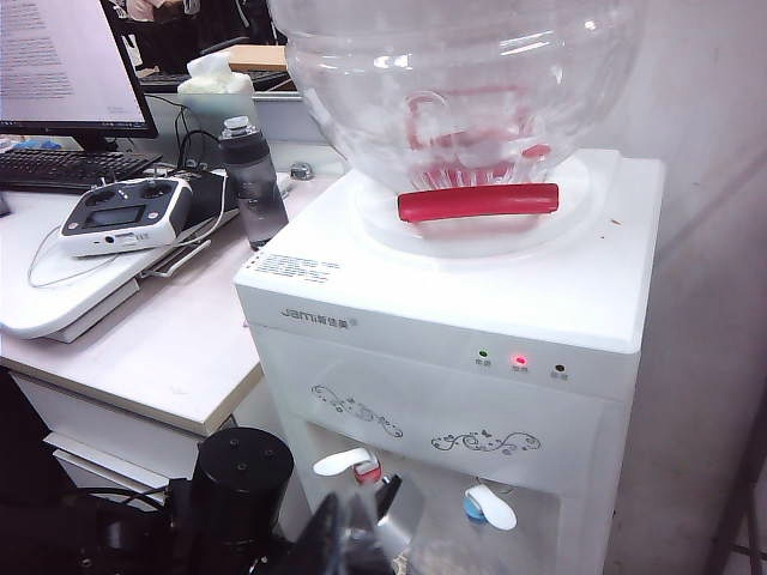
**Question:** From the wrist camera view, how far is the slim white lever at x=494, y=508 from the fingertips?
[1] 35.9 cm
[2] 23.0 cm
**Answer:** 1

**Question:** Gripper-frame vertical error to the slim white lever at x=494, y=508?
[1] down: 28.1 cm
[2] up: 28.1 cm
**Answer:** 1

